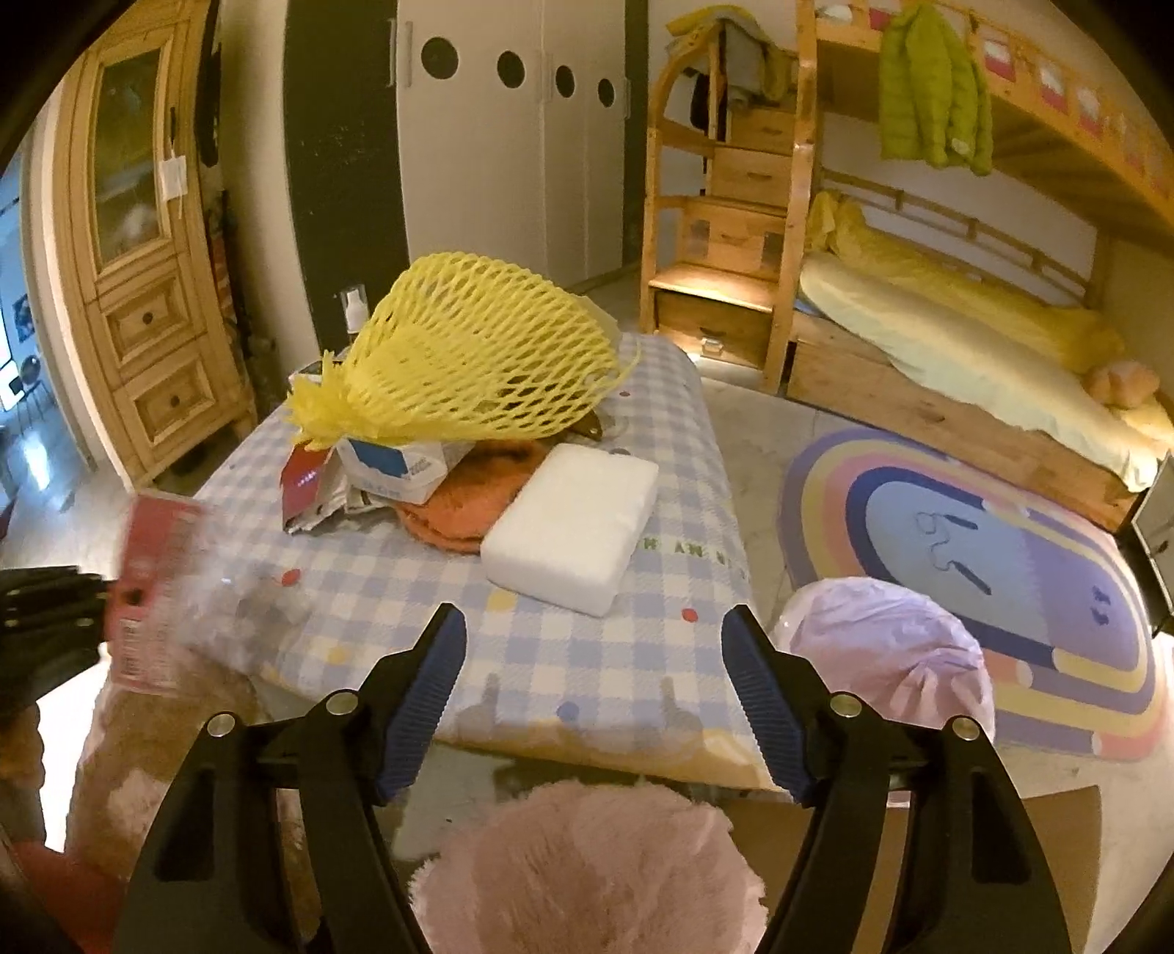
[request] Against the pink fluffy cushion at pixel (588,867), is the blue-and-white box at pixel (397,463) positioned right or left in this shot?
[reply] left
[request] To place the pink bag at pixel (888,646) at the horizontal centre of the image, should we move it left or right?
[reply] left
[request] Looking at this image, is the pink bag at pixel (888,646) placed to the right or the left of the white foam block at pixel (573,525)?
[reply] right
